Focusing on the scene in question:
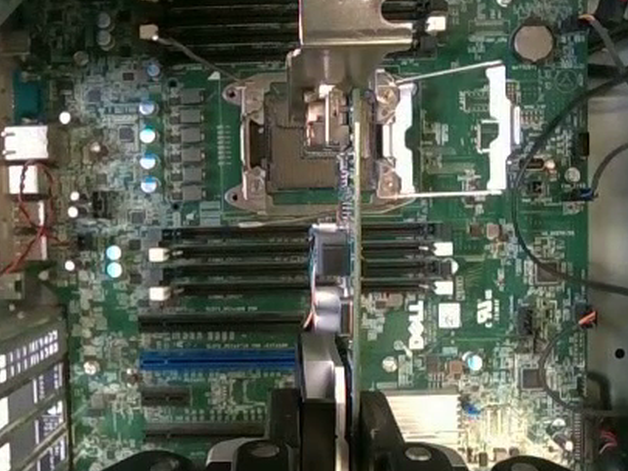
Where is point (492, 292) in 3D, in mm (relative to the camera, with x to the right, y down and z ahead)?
(95, 30, 331)

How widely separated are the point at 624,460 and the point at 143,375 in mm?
264

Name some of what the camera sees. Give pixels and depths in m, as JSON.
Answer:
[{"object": "motherboard", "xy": [484, 254], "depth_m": 0.330}]

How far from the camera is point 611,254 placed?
34.3 cm

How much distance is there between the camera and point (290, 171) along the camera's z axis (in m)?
0.325

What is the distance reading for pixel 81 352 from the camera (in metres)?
0.332

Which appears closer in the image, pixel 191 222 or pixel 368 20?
pixel 368 20

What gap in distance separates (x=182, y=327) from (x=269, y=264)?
0.058m

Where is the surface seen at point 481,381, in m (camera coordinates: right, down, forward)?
(0.090, 0.079, 0.332)

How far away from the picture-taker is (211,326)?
326 millimetres

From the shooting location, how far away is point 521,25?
322 mm

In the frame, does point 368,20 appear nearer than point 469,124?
Yes

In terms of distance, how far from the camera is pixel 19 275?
30.6 cm

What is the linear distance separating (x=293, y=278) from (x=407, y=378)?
8.2 cm

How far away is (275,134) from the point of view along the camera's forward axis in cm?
32.5

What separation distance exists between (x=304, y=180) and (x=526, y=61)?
0.131 metres

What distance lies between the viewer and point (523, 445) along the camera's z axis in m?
0.333
